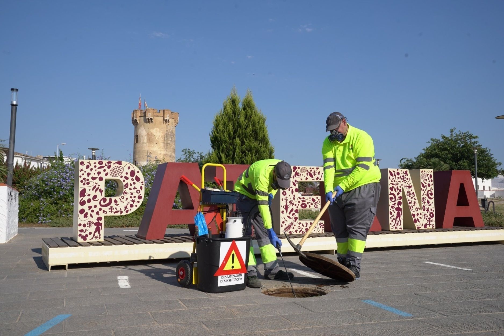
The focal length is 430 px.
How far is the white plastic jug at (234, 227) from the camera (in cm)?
565.2
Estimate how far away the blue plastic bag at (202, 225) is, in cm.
577.7
